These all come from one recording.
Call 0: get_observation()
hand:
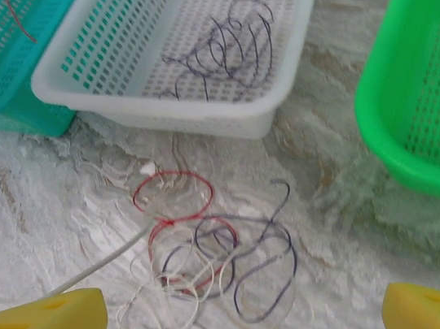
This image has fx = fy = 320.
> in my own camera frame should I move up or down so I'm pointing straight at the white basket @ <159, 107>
Up
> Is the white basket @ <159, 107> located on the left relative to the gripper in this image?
Yes
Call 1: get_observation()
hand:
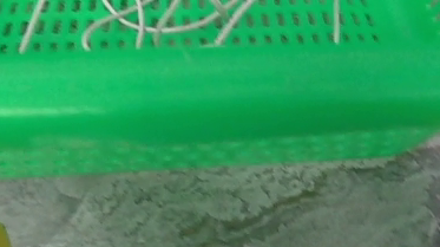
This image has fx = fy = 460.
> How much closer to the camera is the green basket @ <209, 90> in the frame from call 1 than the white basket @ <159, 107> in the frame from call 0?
0.197 m
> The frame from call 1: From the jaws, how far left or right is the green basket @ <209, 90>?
Left by 0.004 m
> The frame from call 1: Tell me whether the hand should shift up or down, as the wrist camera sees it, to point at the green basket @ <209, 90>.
Up
